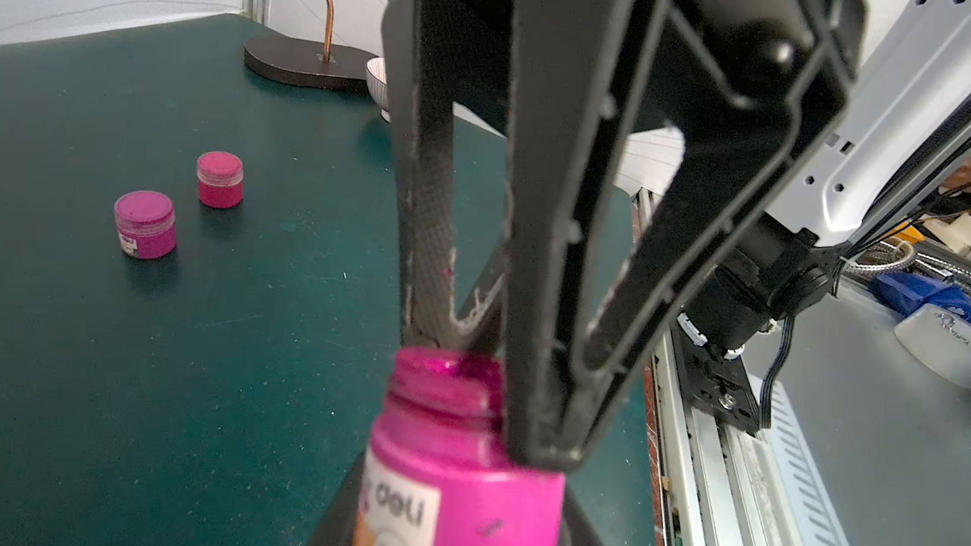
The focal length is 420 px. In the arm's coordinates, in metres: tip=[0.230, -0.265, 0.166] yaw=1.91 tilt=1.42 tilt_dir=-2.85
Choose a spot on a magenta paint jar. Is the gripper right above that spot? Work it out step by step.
Magenta paint jar: pixel (468, 520)
Spot straight below the gripper: (459, 478)
Offset right in the picture ≈ -0.007 m (as if seen from straight overhead; perspective puts the point's pixel right of the landing spot)
Offset up in the picture ≈ -0.021 m
Picture right, in the arm's axes = (cos(yaw), sin(yaw)) = (cos(1.91), sin(1.91)) = (-0.333, 0.943)
Picture up, in the arm's axes = (-sin(yaw), cos(yaw)) = (-0.943, -0.333)
Move = offset right × picture right + offset up × picture up = -0.007 × (-0.333, 0.943) + (-0.021) × (-0.943, -0.333) = (0.022, 0.000) m
New position = tip + move = (0.230, -0.265) + (0.022, 0.000) = (0.252, -0.265) m
Length of the move = √(0.022² + 0.000²) = 0.022 m
Lined up (within 0.02 m)? 0.022 ≥ 0.02, so no
